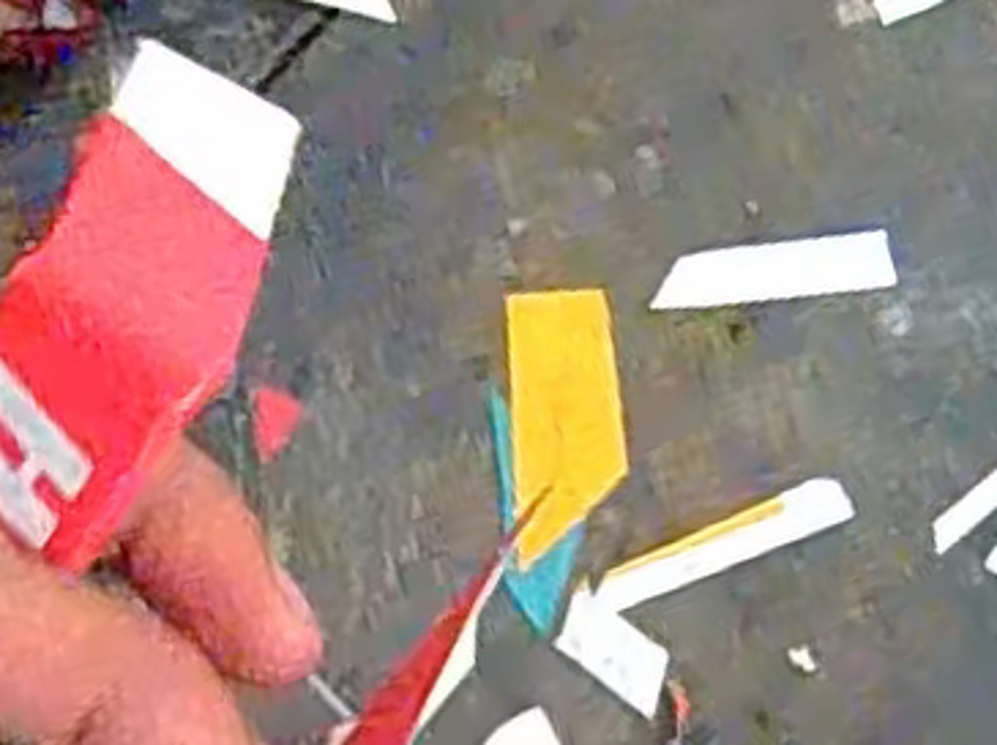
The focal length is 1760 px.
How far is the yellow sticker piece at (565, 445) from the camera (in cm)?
32.3
